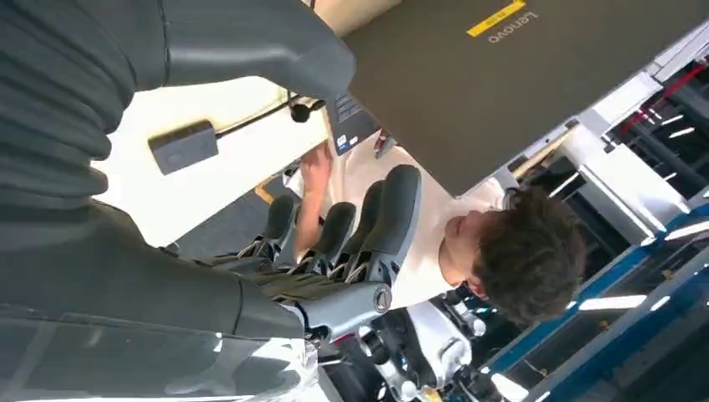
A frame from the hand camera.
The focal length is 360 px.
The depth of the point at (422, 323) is 2.04 m.
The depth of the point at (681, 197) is 4.74 m.
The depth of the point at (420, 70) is 0.38 m.
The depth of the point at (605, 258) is 5.03 m.
